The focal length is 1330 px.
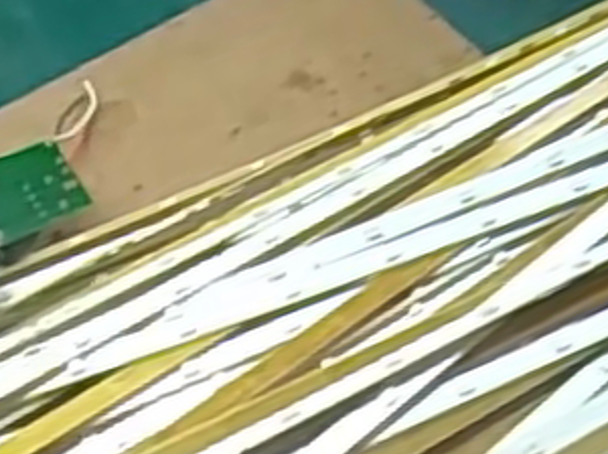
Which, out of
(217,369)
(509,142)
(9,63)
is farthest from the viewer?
(9,63)

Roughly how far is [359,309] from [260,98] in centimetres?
9.8

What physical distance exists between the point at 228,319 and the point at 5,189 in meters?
0.067

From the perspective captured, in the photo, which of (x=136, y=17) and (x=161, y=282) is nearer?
(x=161, y=282)

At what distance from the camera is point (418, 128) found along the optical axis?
0.340m

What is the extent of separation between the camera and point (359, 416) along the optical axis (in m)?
0.286

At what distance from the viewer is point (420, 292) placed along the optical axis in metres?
0.307

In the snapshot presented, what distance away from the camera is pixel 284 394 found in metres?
0.286

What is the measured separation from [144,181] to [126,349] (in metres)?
0.077

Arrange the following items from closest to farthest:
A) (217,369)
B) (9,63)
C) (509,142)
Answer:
(217,369), (509,142), (9,63)

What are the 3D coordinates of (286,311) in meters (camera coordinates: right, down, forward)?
(-0.004, 0.019, 0.300)

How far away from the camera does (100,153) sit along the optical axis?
36.3 centimetres

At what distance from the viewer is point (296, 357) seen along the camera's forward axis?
0.294 m

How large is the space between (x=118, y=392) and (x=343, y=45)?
5.72 inches

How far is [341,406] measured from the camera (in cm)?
28.5

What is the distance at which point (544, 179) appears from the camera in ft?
1.062

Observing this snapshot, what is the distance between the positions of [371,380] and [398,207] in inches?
1.92

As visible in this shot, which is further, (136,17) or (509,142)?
(136,17)

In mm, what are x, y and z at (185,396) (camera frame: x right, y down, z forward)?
(-25, 36, 289)

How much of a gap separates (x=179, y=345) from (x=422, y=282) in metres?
0.058

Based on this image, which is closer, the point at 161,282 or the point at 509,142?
the point at 161,282

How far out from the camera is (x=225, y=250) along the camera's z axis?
1.014ft

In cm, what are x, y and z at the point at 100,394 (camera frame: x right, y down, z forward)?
(-4.3, 3.5, 28.5)
